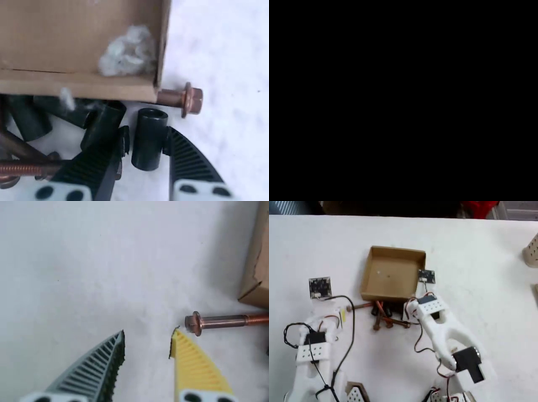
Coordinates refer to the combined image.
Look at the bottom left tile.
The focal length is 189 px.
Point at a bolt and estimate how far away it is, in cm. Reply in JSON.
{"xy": [223, 322], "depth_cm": 16.9}
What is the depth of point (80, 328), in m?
0.191
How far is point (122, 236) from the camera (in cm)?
21.9
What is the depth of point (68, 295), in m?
0.201
